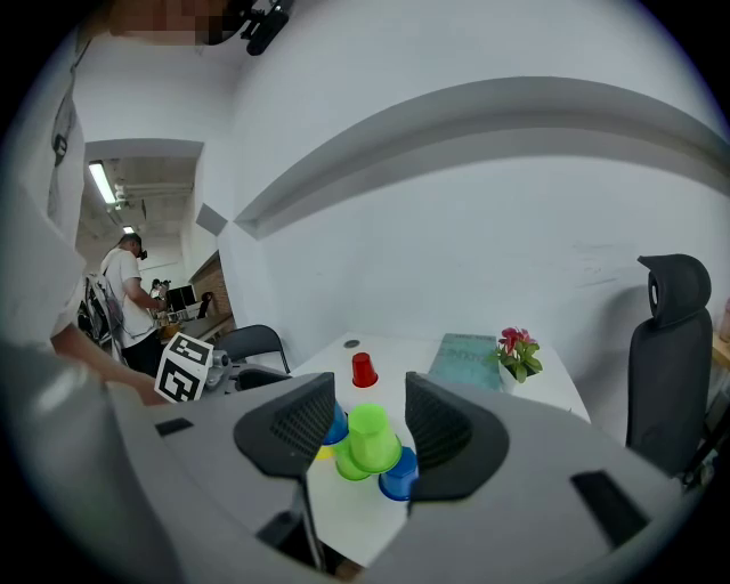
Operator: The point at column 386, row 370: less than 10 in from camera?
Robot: No
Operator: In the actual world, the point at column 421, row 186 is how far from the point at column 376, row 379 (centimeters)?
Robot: 59.6 cm
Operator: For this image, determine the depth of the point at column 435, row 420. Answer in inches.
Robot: The point at column 435, row 420 sits about 3.0 in away.
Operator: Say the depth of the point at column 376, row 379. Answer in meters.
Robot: The point at column 376, row 379 sits about 0.449 m away.
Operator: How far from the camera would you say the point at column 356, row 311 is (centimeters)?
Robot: I'd say 75.1 cm.
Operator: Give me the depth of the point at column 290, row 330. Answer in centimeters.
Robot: Maybe 109.9 cm.
